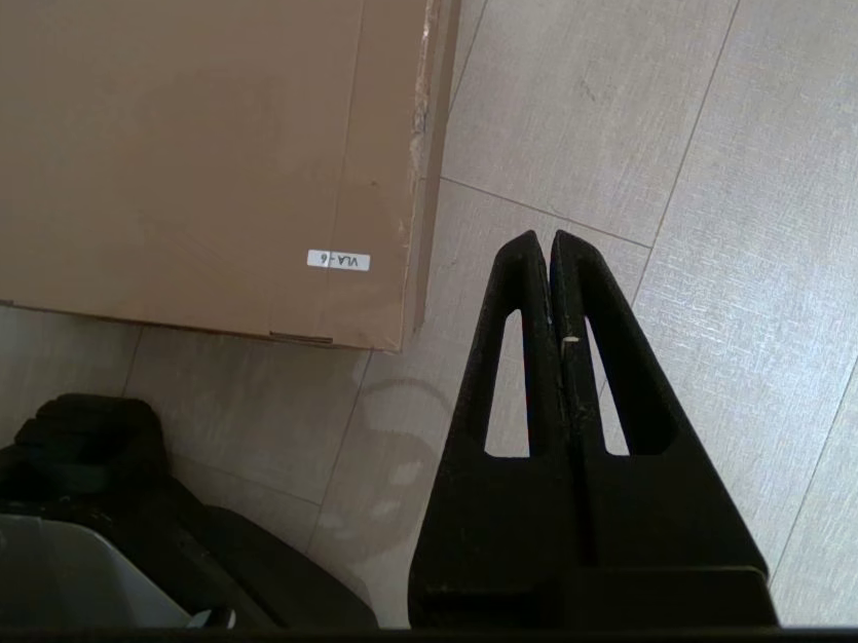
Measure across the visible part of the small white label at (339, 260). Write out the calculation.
True span ~ 4.2 cm
Edges: (307, 257), (369, 263)
Span in pixels = sqrt((369 - 307)**2 + (263 - 257)**2) = 62 px
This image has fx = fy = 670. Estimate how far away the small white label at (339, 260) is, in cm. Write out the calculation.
Distance from the camera = focal length * true span / span in pixels = 670 * 4.2 / 62 = 45.4 cm
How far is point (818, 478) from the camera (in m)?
0.654
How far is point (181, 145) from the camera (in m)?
0.454
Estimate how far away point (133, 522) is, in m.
0.422
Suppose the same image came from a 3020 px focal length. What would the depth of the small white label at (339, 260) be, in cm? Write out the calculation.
Distance from the camera = focal length * true span / span in pixels = 3020 * 4.2 / 62 = 204.6 cm
